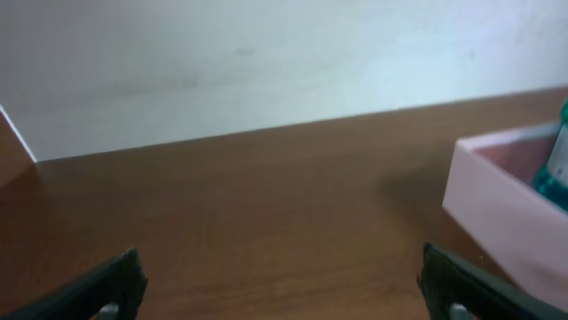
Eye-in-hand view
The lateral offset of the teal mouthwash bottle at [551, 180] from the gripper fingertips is 30 cm right.
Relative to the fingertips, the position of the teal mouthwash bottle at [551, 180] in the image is higher.
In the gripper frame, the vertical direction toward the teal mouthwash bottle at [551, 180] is down.
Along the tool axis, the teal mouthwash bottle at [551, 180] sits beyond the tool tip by 21 cm.
